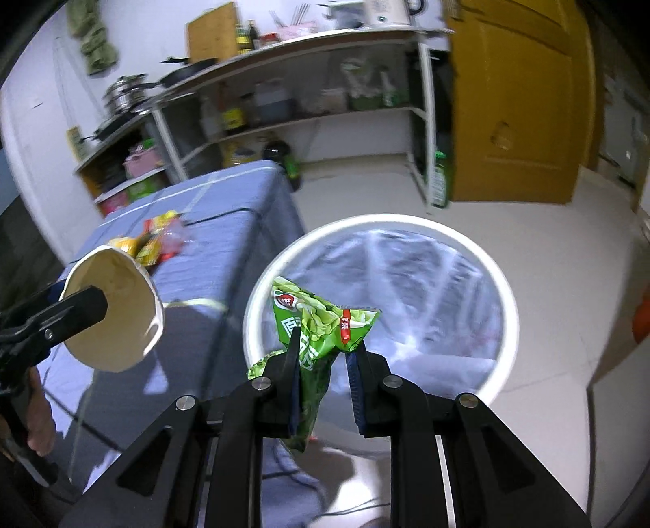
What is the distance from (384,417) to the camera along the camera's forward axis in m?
0.064

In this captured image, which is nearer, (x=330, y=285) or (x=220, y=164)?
(x=330, y=285)

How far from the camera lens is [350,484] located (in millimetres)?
379

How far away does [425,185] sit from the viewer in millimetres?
981

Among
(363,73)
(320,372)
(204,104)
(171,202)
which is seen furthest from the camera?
(204,104)

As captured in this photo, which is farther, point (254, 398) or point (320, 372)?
point (320, 372)

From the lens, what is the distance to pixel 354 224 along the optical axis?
0.917 ft

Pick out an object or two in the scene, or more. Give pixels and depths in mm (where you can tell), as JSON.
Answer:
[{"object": "yellow door", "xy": [516, 102]}, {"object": "green snack bag", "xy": [321, 321], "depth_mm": 105}, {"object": "white trash bin", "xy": [504, 284], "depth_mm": 185}]

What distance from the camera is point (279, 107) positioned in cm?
91.5

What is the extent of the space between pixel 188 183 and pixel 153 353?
42.8 cm

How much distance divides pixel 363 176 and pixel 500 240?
0.765m

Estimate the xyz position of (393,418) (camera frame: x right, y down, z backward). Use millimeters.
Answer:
(21, 43, -63)

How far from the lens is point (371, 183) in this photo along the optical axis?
3.856 feet

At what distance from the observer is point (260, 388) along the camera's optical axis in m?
0.074

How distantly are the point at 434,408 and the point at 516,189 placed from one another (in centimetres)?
121.8

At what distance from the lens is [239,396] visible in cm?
7.0

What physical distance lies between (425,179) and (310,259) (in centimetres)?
94.1

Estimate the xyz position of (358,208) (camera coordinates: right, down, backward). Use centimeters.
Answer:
(15.0, -27.5, -103.8)
